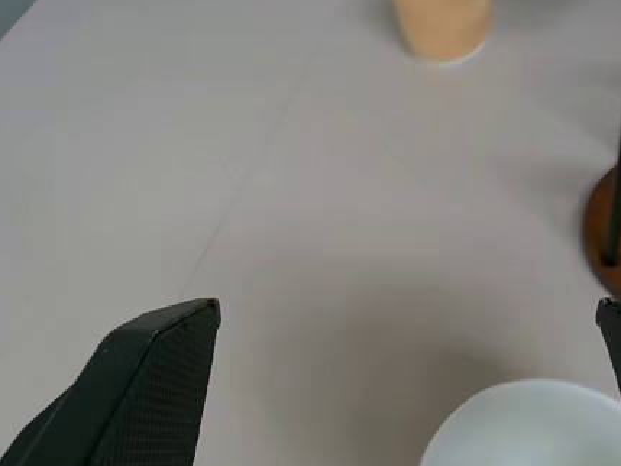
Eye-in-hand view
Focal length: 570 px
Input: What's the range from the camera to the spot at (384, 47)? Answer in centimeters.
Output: Approximately 41.4cm.
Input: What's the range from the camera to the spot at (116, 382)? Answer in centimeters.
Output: Approximately 6.8cm.
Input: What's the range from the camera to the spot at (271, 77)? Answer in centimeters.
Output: Approximately 43.9cm.
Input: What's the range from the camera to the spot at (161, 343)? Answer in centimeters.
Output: Approximately 7.8cm.
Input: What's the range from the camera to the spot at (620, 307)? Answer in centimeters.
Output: Approximately 9.6cm.
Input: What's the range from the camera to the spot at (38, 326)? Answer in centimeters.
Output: Approximately 37.6cm.
